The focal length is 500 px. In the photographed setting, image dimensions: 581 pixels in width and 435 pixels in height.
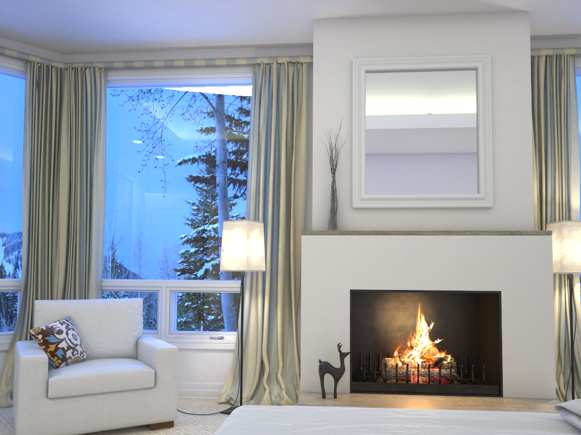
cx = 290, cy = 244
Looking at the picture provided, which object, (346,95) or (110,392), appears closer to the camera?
(110,392)

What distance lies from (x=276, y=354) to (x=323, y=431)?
2317 millimetres

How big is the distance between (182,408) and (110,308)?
2.61 ft

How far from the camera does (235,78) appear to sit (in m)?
3.65

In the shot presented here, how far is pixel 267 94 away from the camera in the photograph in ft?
11.6

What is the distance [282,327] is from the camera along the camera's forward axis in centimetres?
341

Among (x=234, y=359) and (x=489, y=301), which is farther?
(x=234, y=359)

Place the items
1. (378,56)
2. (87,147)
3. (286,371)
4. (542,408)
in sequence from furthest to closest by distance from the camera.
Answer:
(87,147) → (286,371) → (378,56) → (542,408)

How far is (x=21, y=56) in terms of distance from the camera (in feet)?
11.5

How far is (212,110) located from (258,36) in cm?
62

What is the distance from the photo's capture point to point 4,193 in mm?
3526

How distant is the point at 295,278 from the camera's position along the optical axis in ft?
11.3

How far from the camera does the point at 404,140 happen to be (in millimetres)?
3107

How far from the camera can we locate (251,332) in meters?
3.46

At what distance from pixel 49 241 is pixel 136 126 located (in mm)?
1048

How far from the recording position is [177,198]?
12.1ft

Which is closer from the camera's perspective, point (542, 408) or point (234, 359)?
point (542, 408)

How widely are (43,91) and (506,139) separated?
3.16 metres

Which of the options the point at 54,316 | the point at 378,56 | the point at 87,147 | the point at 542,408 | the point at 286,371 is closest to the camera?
the point at 542,408

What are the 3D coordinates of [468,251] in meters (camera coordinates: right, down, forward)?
(1.05, 0.04, 2.95)

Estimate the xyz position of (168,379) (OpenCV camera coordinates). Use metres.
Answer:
(-0.69, 0.76, 2.82)

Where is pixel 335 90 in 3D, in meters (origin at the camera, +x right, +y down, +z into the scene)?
(0.28, -0.98, 3.17)

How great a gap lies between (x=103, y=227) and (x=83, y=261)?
0.28 meters
